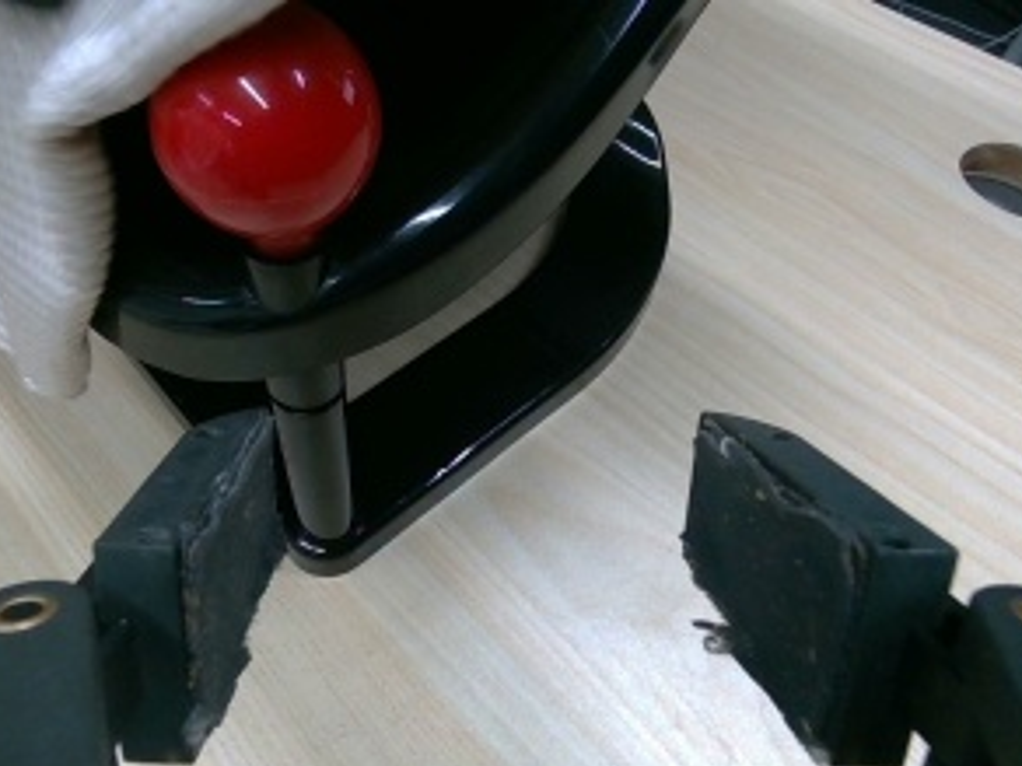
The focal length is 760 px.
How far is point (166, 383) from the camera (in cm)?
24.5
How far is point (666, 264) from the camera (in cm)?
28.7
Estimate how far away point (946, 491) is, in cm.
23.7
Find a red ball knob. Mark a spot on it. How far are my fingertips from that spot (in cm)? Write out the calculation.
Where the fingertips would meet: pixel (475, 463), depth ≈ 11.2 cm
Red ball knob: pixel (264, 113), depth ≈ 10.1 cm
Ahead = object depth - fingertip depth = 10.1 - 11.2 = -1.1 cm
Right of the fingertips ≈ -2.9 cm
Down from the fingertips ≈ -4.7 cm
Distance = √(ahead² + right² + down²) = √((-1.1)² + (-2.9)² + (-4.7)²) = 5.6 cm
